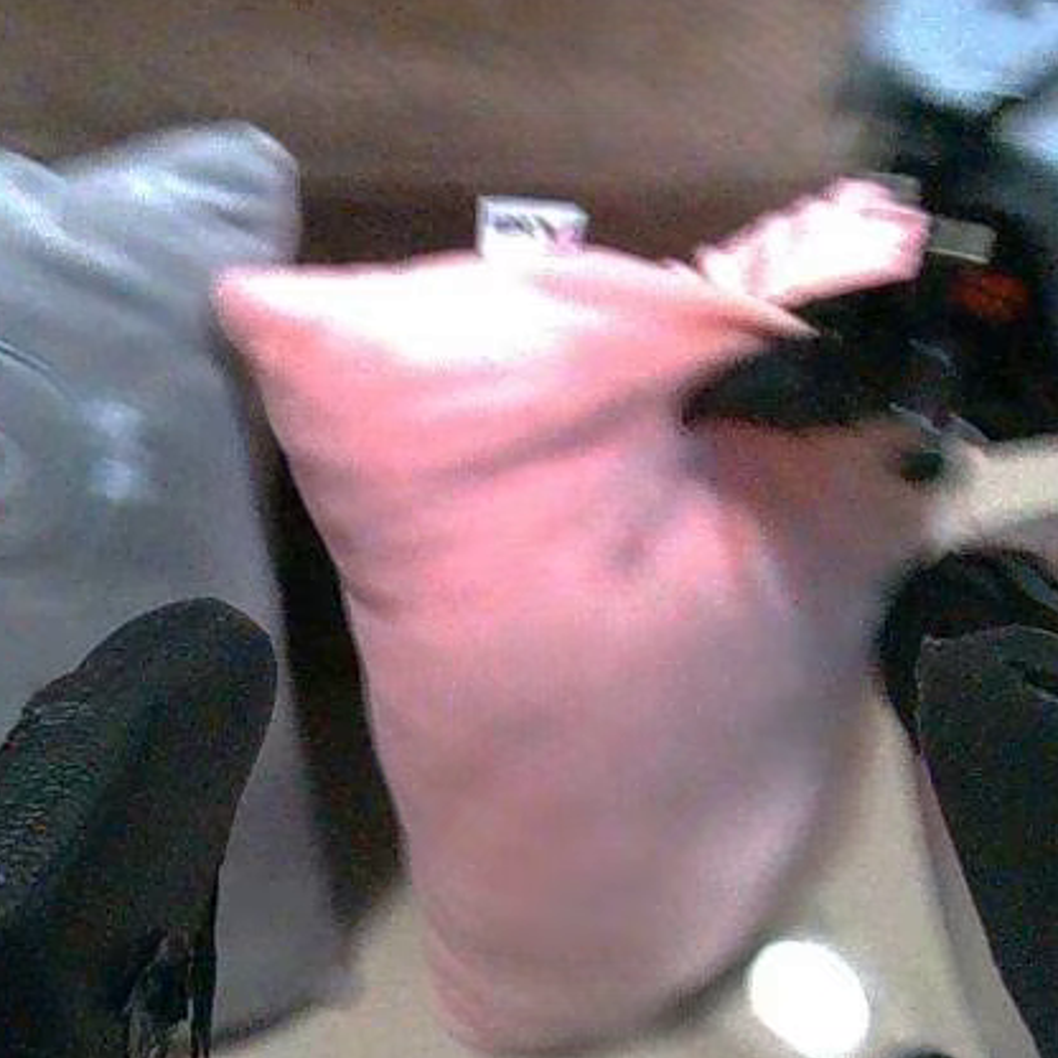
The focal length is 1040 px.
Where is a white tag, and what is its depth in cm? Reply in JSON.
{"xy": [512, 225], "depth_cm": 34.7}
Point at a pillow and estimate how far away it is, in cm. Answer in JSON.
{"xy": [614, 604], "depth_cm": 35.6}
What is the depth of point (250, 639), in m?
0.099
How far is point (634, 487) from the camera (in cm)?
33.8
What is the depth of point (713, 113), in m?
0.365
